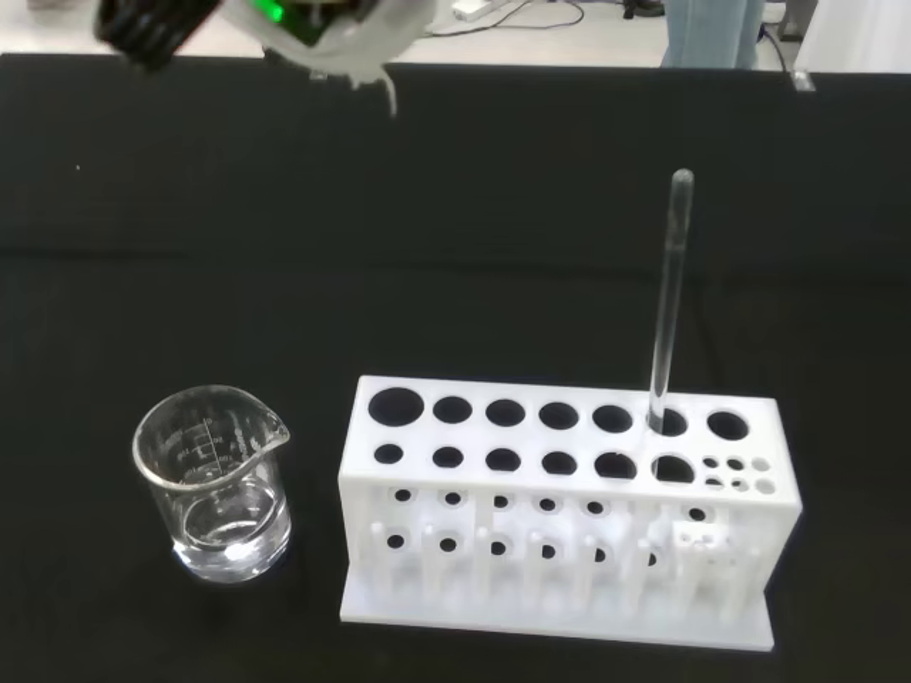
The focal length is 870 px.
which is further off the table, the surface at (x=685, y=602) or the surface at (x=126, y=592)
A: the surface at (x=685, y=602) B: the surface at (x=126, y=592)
A
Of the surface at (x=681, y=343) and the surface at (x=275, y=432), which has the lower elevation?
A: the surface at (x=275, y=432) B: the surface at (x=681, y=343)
B
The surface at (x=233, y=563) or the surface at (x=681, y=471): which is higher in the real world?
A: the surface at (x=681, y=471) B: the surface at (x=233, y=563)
A
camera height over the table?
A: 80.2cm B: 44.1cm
B
